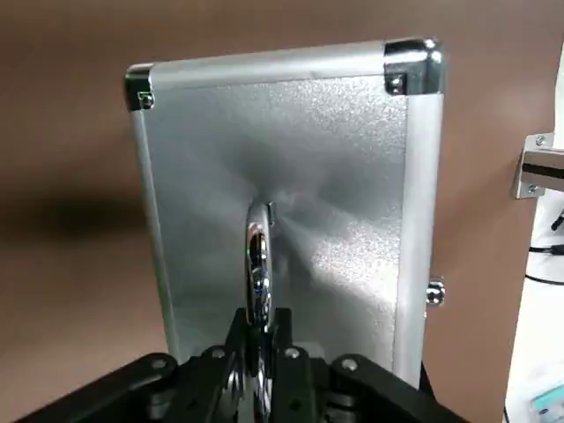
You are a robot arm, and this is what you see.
Please compute the straight-line distance between the lid near column 291, row 176 and pixel column 62, row 223.
Answer: about 11.8 inches
I'd like to know which is nearer the camera: the lid near column 291, row 176 or pixel column 547, row 296.
Answer: the lid near column 291, row 176
I'd like the distance from the camera to pixel column 62, row 223.
Answer: about 13.4 inches
Between pixel column 27, row 16 and pixel column 215, row 294, what's the distance?
Answer: about 11.8 inches
How far from the camera would you say pixel column 519, row 115 is?
Answer: about 15.7 inches
